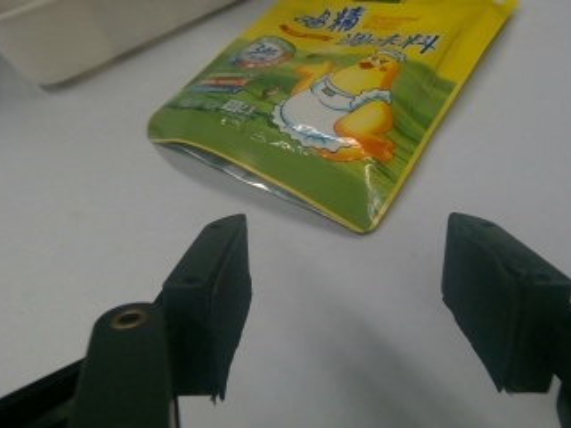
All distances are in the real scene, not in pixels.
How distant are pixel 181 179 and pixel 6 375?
0.349ft

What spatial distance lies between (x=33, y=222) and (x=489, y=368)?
0.700 ft

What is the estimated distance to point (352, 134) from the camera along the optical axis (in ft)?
0.556

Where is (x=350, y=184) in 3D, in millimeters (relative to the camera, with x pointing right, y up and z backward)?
(28, 12, -162)

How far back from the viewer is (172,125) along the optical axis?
20.8 centimetres

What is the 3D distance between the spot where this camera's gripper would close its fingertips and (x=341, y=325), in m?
0.043

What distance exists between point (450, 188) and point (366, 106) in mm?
53

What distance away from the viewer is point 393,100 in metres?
0.178

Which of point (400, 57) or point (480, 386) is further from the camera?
point (400, 57)

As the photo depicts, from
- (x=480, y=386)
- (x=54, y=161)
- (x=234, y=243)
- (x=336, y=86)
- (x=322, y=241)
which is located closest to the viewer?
(x=234, y=243)

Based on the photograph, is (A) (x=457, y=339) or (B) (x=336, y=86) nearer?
(A) (x=457, y=339)

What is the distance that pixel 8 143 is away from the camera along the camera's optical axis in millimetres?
253

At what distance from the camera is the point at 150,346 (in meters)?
0.061

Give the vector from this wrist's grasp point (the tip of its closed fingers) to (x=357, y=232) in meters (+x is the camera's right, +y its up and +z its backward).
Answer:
(0.013, -0.001, -0.048)

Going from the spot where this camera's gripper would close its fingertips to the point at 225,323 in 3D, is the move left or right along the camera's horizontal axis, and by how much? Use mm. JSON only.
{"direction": "left", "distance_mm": 29}

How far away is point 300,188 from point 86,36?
205mm

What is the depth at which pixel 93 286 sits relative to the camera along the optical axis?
172 mm

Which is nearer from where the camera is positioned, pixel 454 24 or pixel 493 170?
pixel 493 170

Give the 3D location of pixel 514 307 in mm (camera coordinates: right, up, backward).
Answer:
(42, -17, -67)

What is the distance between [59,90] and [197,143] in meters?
0.157

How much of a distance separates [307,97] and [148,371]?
154mm

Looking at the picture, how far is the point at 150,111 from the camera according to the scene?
0.245 meters

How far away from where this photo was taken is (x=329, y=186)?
162mm

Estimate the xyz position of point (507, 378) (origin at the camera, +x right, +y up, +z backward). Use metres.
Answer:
(0.042, -0.031, -0.070)

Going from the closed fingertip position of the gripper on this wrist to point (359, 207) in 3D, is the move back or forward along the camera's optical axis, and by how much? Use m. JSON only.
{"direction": "forward", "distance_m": 0.048}

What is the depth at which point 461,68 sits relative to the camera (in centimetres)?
19.4

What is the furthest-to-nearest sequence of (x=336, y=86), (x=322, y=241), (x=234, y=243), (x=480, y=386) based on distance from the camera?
1. (x=336, y=86)
2. (x=322, y=241)
3. (x=480, y=386)
4. (x=234, y=243)
